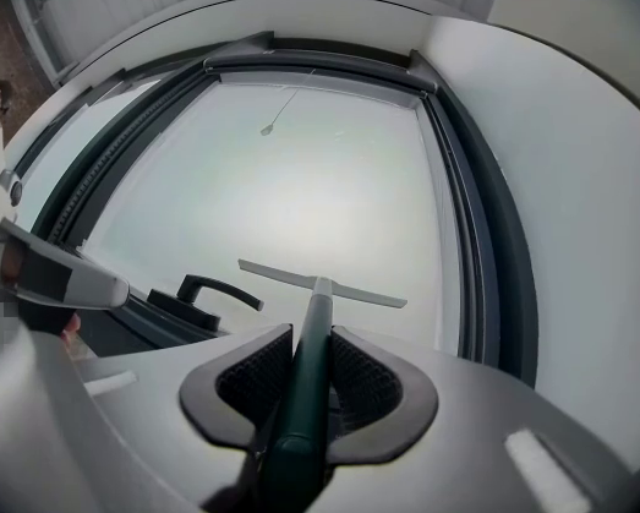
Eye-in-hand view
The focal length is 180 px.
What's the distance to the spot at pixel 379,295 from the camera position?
about 0.271 meters
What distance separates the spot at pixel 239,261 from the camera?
about 0.270 meters
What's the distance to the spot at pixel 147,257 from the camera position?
about 0.258 meters
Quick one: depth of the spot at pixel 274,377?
about 0.082 meters
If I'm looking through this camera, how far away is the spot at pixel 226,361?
about 0.057 meters
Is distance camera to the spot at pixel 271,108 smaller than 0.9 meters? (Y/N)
Y
